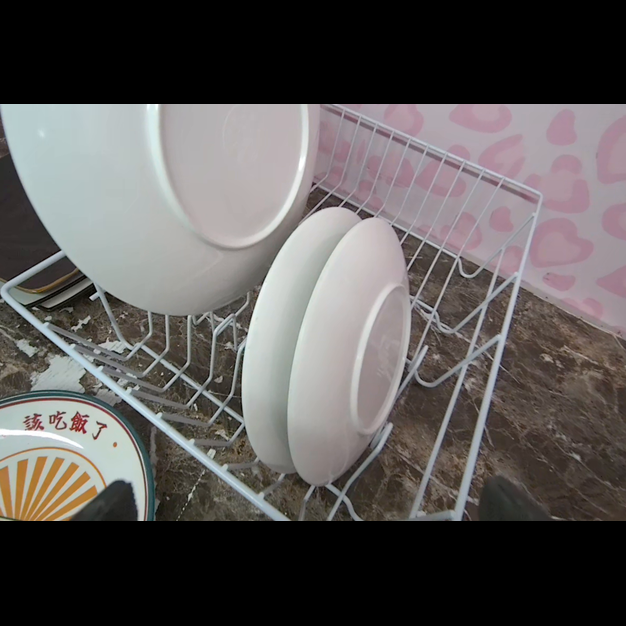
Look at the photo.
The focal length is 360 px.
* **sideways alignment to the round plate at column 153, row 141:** 6.1 cm left
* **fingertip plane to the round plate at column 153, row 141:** 9.7 cm
